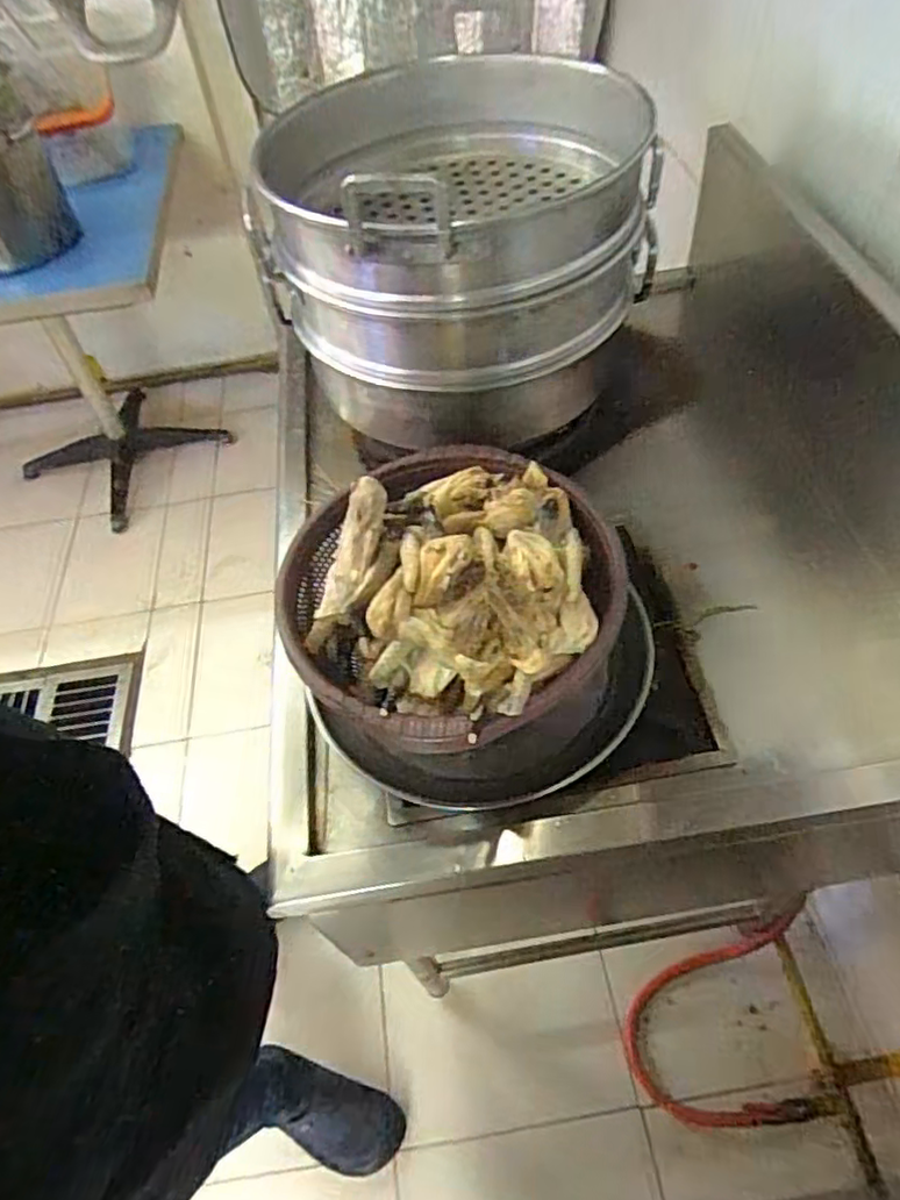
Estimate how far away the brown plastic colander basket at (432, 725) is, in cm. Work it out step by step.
Edges: (275, 598), (628, 598)
Actual span ≈ 31.9 cm
Apparent span = 628 − 275 = 353 px
Focal length ≈ 700 px
Distance = focal length × actual span / apparent span = 700 × 31.9 / 353 = 63.3 cm
